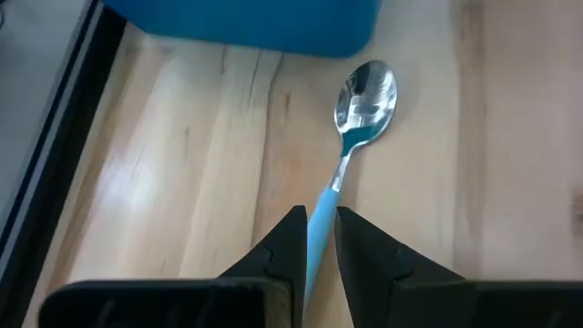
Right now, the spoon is 3 in from the gripper tips.
